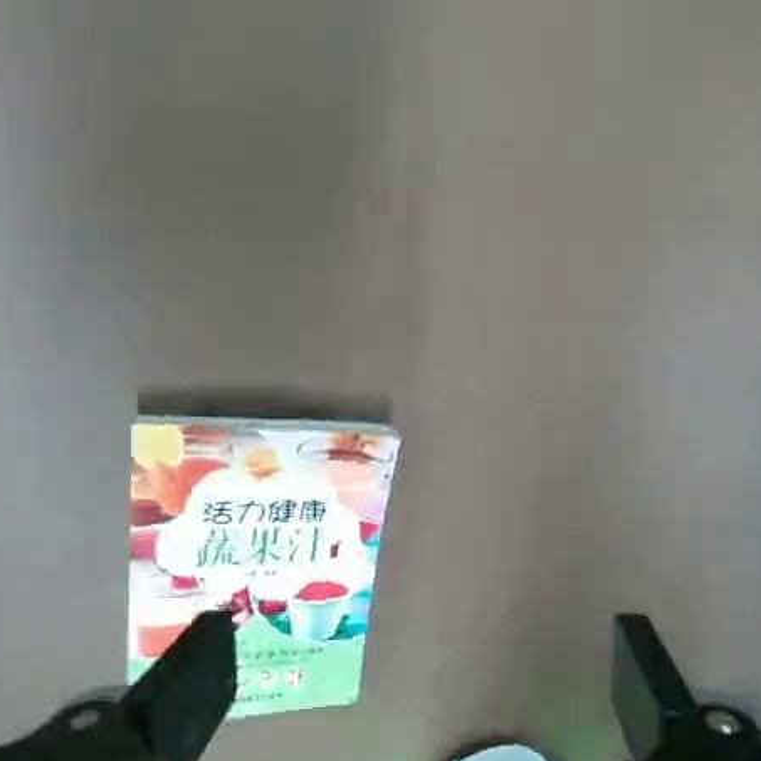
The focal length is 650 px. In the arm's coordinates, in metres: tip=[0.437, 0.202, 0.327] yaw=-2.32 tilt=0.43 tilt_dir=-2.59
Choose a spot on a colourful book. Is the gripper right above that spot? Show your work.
Colourful book: pixel (261, 561)
Spot straight below the gripper: (264, 383)
Offset right in the image: about -0.013 m
Offset up in the image: about -0.124 m
Image right, in the arm's axes = (cos(yaw), sin(yaw)) = (cos(-2.32), sin(-2.32)) = (-0.681, -0.732)
Image up, in the arm's axes = (-sin(yaw), cos(yaw)) = (0.732, -0.681)
Move = offset right * image right + offset up * image up = -0.013 * (-0.681, -0.732) + (-0.124) * (0.732, -0.681) = (-0.082, 0.094) m
Goal = tip + move = (0.437, 0.202) + (-0.082, 0.094) = (0.355, 0.296) m
Distance to move = sqrt((-0.082)^2 + 0.094^2) = 0.125 m
Lined up (within 0.02 m)? 0.125 >= 0.02, so no
